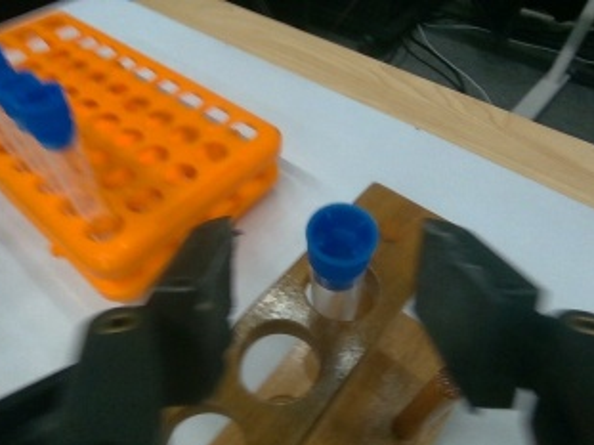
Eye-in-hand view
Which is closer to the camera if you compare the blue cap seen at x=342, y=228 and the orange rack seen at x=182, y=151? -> blue cap
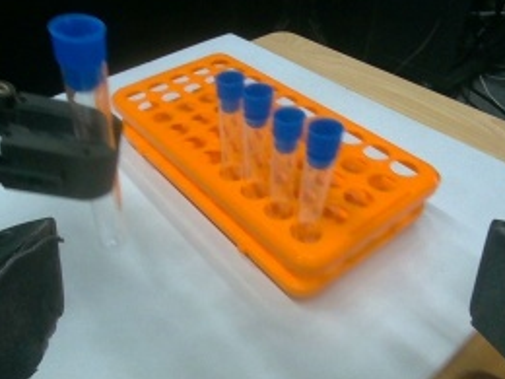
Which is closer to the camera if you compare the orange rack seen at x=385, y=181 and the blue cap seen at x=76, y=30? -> blue cap
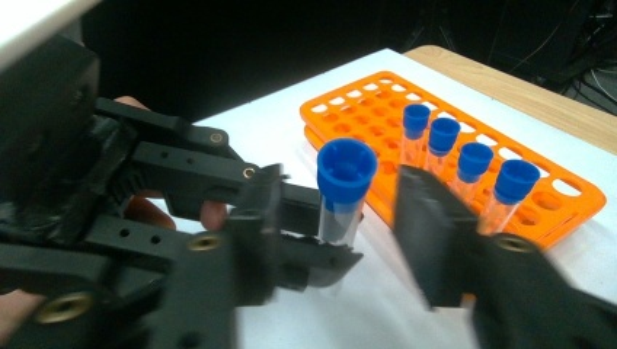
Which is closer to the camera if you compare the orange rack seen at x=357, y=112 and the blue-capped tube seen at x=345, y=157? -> blue-capped tube
